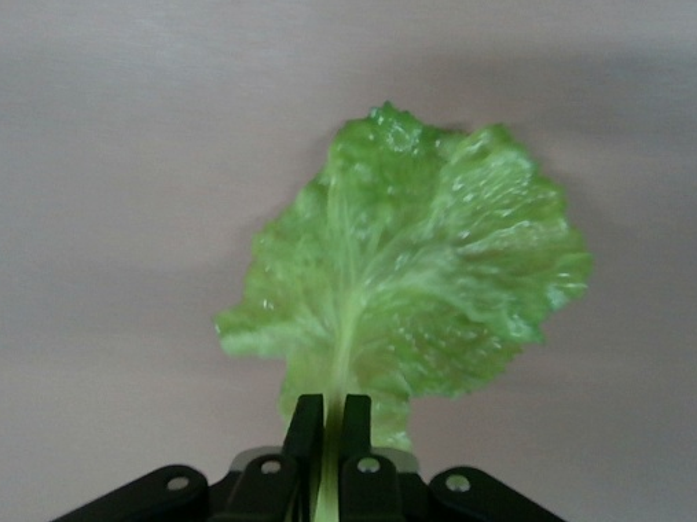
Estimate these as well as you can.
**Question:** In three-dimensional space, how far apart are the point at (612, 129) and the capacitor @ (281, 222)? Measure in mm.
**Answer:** The camera can't see the capacitor from here.

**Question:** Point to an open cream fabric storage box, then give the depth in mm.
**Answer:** No open cream fabric storage box in view, so I can't say.

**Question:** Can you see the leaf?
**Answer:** yes

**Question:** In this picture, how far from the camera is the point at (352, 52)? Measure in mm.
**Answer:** In this image, the depth of the point at (352, 52) is roughly 201 mm.

